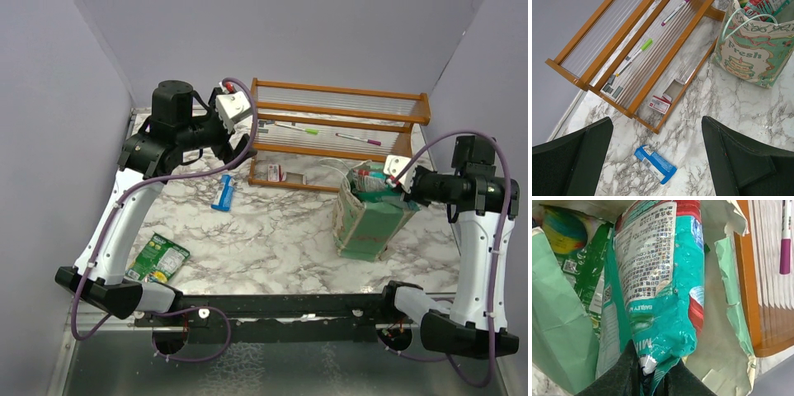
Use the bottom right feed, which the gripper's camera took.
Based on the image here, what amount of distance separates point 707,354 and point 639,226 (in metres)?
0.147

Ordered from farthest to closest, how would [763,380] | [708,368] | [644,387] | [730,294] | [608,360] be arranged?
1. [763,380]
2. [708,368]
3. [730,294]
4. [608,360]
5. [644,387]

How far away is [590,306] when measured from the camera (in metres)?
0.314

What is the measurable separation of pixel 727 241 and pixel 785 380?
501 millimetres

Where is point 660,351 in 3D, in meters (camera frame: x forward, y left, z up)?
(0.107, 0.001, -0.020)

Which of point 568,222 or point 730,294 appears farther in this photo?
point 568,222

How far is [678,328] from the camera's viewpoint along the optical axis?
109 mm

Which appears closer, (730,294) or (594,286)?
(730,294)

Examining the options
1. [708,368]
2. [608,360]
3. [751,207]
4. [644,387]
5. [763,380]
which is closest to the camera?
[644,387]

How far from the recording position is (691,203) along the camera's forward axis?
15.2 centimetres

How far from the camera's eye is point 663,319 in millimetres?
115

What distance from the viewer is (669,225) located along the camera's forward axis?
0.143 metres

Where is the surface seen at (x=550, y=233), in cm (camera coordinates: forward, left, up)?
(31.1, 11.8, 6.8)

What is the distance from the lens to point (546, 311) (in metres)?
0.164

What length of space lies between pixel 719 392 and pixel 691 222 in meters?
0.163

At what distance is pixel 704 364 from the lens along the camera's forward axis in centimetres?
26.1

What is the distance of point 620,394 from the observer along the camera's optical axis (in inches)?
3.12

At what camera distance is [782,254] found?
1.151 ft

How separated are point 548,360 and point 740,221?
0.154 m

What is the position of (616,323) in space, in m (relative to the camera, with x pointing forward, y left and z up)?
(0.167, 0.027, -0.015)

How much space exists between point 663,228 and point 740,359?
0.145m

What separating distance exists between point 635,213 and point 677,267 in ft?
0.191

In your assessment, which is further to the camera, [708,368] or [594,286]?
[594,286]
